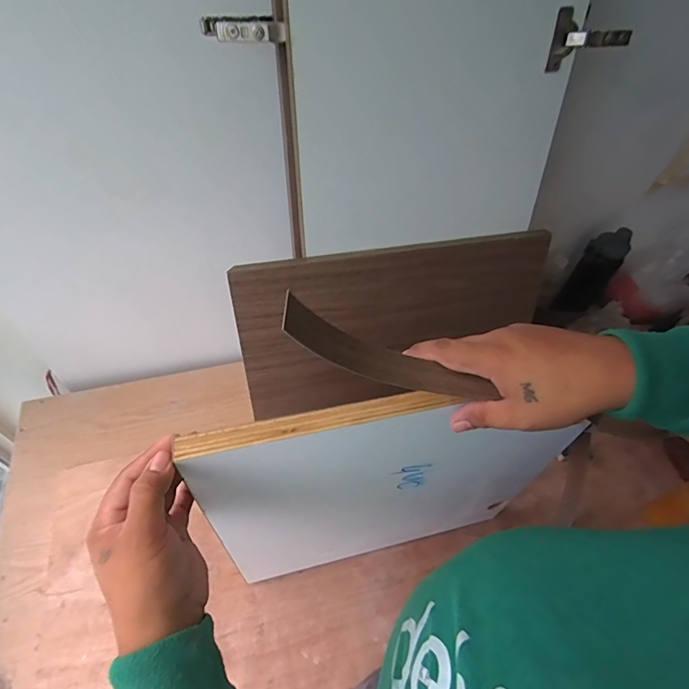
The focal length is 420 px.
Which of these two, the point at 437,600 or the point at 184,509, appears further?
the point at 184,509

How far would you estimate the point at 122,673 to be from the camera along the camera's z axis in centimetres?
25.6

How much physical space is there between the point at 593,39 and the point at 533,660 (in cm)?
61.6

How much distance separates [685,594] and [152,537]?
308 mm

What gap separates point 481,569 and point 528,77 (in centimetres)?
54.4

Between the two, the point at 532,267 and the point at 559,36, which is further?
the point at 532,267

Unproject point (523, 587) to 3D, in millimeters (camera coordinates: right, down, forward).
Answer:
(121, 165, 284)

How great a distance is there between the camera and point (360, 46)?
0.552 metres

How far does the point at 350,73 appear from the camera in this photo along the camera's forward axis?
58.6 centimetres

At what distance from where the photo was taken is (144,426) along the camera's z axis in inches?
33.03

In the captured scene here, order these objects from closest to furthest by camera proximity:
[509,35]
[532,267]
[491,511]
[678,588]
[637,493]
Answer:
[678,588] → [509,35] → [532,267] → [491,511] → [637,493]

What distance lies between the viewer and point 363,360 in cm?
30.5

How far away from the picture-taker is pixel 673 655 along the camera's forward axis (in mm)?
189

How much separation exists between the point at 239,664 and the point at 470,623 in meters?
0.497

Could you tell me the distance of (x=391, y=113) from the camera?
0.609 meters

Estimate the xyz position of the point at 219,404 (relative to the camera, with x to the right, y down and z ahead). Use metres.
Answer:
(-0.264, 0.127, 0.882)

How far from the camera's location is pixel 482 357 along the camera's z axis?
1.034 ft

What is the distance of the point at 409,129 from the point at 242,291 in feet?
1.131

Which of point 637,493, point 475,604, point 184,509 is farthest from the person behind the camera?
point 637,493

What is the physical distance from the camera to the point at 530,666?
0.713 feet

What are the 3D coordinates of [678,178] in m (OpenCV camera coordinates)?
(0.693, -0.345, 0.867)

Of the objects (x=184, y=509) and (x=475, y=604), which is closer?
(x=475, y=604)

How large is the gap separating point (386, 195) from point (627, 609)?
0.630m
